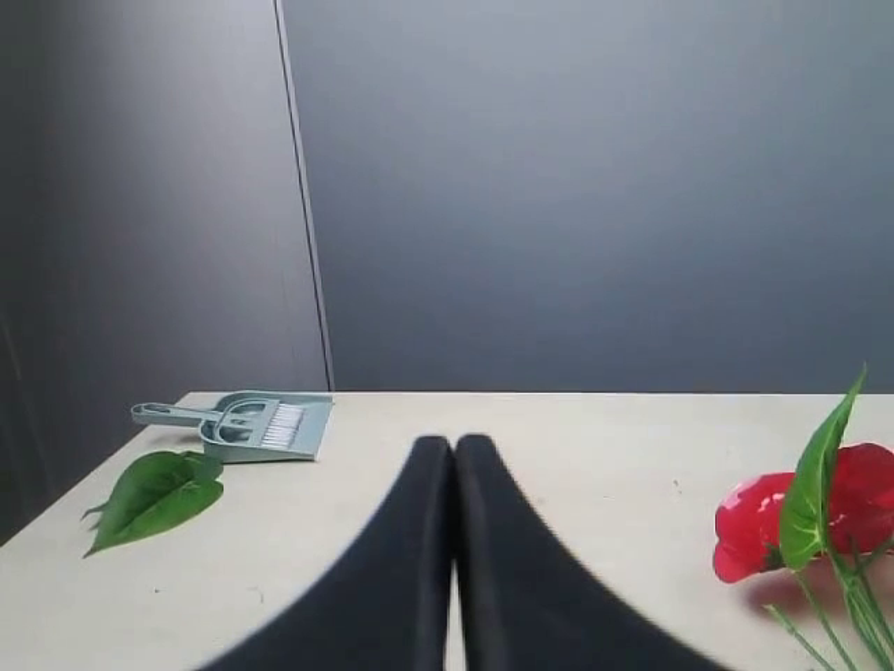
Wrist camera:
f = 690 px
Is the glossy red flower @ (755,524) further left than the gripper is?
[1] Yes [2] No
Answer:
2
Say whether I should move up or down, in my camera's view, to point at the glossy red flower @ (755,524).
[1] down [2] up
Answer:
1
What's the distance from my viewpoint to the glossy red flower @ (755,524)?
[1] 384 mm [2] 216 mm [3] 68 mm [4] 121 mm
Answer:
1
